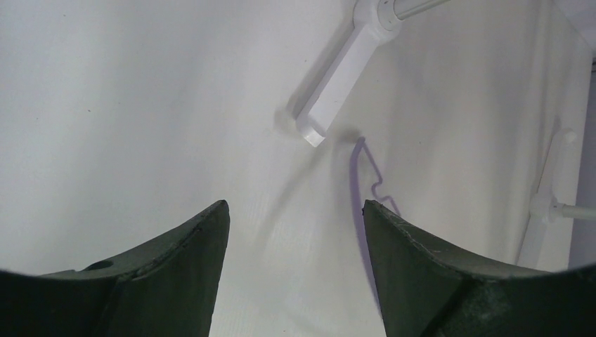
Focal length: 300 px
Input: Please tell me whether point x=55, y=206 or point x=406, y=24 is farther from the camera.
Output: Seen from the camera, of point x=55, y=206 and point x=406, y=24 the further one is point x=406, y=24.
Input: How much distance lies between point x=212, y=281 and point x=391, y=128, point to point? No need to be exact.
Output: Between point x=212, y=281 and point x=391, y=128, the distance is 33 cm.
Input: distance point x=55, y=206 and point x=406, y=24
No need to be exact.
Output: A string stretched from point x=55, y=206 to point x=406, y=24 would measure 44 cm.
Input: Along the camera's viewing axis, how much farther is point x=212, y=281 than point x=412, y=321? No need to be exact.
Output: How much farther point x=212, y=281 is than point x=412, y=321 from the camera: 3 cm.
Input: What depth would a depth sensor at the camera report for point x=285, y=213? No need to be exact.
Output: Point x=285, y=213 appears at a camera distance of 32 cm.
Input: How far away does point x=391, y=128 sit from the point where this was shot? No need to be exact.
Output: The distance between the lens and point x=391, y=128 is 40 cm.
Input: distance from camera to point x=331, y=308? No need to be exact.
Output: From where the picture was taken, point x=331, y=308 is about 35 cm away.
